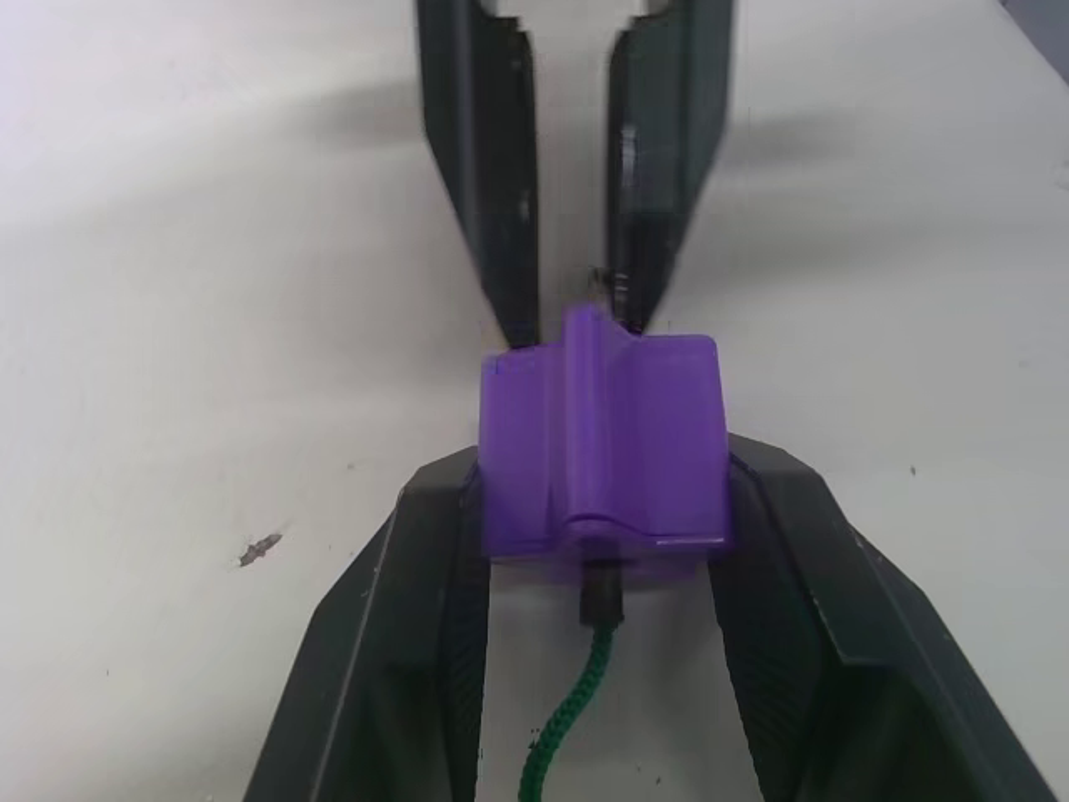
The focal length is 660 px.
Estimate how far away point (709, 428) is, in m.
0.082
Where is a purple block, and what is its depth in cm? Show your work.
Position in the image: (603, 433)
Edges: (480, 444), (726, 435)
Apparent size = sqrt((726 - 480)^2 + (444 - 435)^2) = 246 px
True size ≈ 3.1 cm
Distance = focal length * true size / apparent size = 660 * 3.1 / 246 = 8.3 cm
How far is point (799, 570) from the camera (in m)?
0.063
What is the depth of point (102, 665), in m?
0.099
